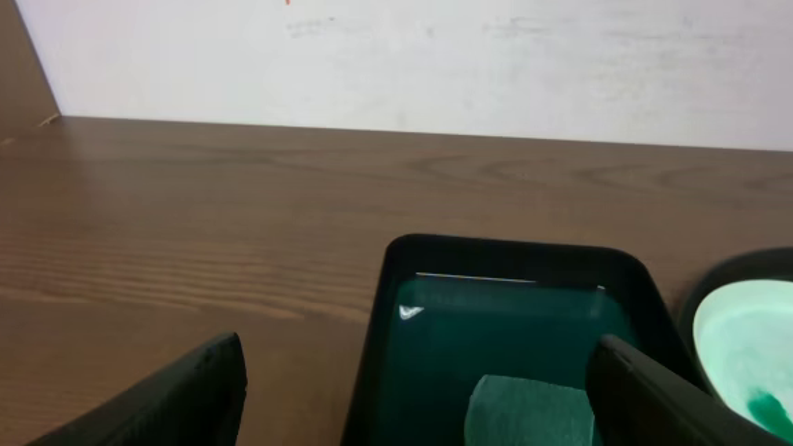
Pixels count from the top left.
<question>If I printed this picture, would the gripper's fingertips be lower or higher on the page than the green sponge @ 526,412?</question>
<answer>In the picture, the gripper's fingertips appear higher than the green sponge @ 526,412.</answer>
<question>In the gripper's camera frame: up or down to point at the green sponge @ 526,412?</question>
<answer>In the picture, down.</answer>
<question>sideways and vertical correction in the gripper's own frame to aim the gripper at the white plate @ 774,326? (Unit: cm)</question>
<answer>The gripper should go 25.0 centimetres right and 14.5 centimetres down.</answer>
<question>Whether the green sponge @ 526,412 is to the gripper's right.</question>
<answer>yep</answer>
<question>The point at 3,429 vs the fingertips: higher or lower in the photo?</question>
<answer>In the photo, the point at 3,429 appears lower than the fingertips.</answer>
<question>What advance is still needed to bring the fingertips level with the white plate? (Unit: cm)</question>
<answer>Around 16.9 centimetres forward.</answer>
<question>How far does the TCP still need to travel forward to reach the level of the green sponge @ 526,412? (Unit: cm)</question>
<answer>Roughly 8.4 centimetres.</answer>
